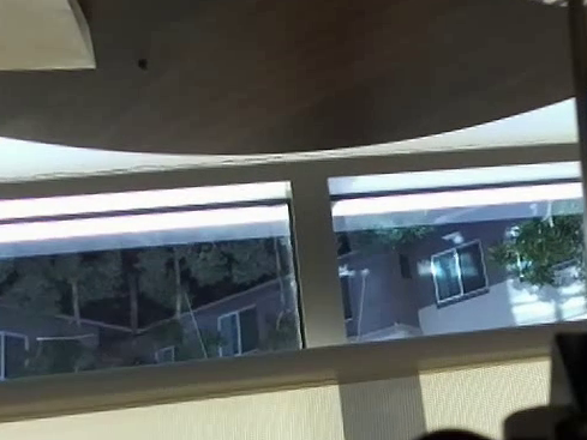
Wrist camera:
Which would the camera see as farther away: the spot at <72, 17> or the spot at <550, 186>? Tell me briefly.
The spot at <550, 186> is more distant.

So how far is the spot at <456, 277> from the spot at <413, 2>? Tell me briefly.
Approximately 65 cm.

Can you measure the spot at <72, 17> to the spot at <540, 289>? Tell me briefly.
~76 cm

